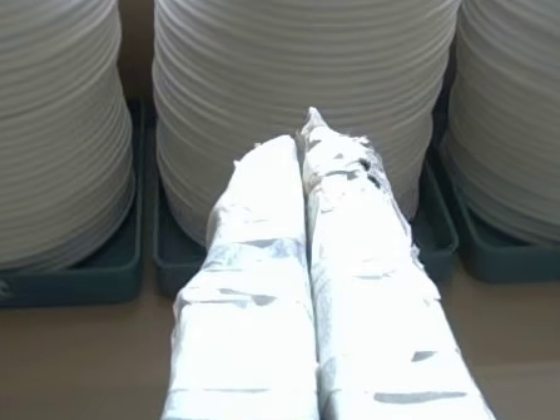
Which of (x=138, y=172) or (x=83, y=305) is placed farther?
(x=138, y=172)

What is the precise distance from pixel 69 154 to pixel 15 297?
0.131 metres

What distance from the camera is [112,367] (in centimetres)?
62.1

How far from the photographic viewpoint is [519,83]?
0.627 metres

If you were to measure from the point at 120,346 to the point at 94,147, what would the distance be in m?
0.160

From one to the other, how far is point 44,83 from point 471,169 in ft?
1.204

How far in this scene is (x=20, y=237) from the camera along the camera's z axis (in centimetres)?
63.0

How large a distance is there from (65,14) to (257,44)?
5.27 inches

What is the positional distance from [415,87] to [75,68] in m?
0.250

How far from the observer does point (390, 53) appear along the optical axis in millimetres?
560

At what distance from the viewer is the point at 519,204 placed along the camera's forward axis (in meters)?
0.690

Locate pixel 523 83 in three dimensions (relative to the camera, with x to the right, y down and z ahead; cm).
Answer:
(18.6, -9.7, 62.5)

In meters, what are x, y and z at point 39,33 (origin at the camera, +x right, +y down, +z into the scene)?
(-0.163, -0.120, 0.538)

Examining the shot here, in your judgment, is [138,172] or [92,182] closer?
[92,182]

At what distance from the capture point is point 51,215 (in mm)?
635

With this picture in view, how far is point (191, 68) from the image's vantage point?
589 mm

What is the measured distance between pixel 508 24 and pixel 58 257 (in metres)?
0.400

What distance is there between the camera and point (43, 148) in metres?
0.599

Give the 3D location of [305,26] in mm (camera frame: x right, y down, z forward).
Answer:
(17, -120, 531)

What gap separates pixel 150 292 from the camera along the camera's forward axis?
2.214 ft
